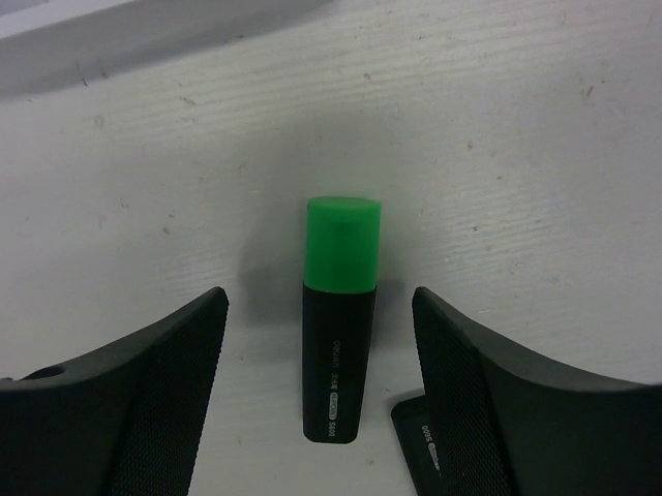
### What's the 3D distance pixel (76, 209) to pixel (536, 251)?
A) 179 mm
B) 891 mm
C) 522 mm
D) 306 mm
A

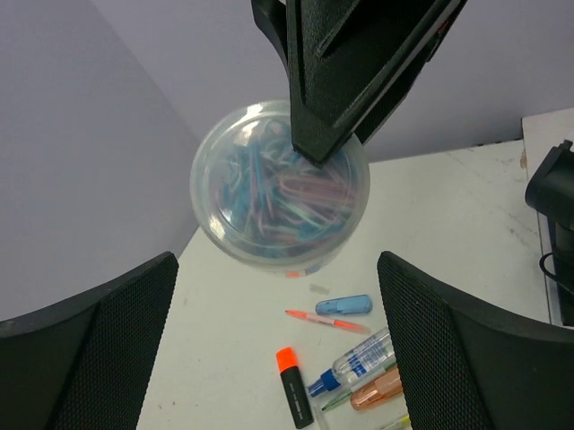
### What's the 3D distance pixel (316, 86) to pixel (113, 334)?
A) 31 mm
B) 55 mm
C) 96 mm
C

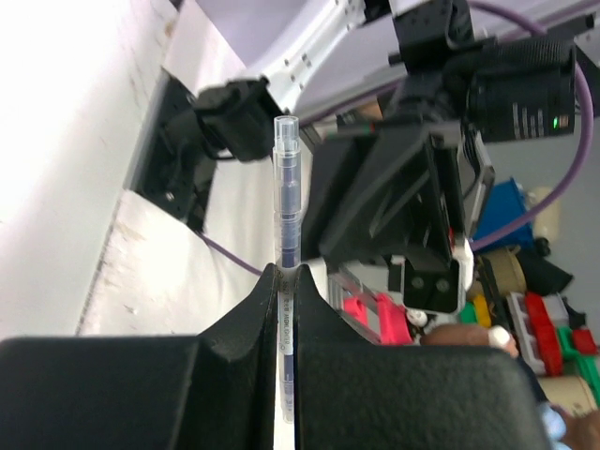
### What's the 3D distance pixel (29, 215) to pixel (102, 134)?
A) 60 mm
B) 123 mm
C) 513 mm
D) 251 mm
B

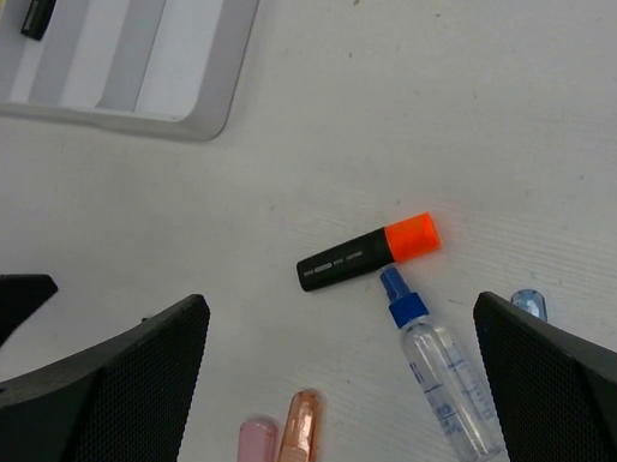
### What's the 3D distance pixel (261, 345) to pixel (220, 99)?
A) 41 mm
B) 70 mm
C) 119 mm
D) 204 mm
D

